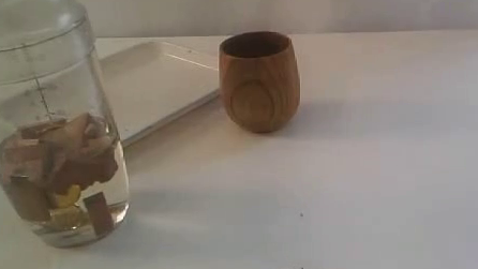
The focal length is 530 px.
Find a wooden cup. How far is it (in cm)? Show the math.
Position in the image: (257, 63)
Opposite edges: (259, 32), (259, 132)
Apparent size = 132 - 32 = 100 px
Physical size ≈ 8.9 cm
Distance from the camera = focal length * physical size / apparent size = 530 * 8.9 / 100 = 47.2 cm
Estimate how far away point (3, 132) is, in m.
0.297
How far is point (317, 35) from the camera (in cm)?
68.4
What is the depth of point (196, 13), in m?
0.684
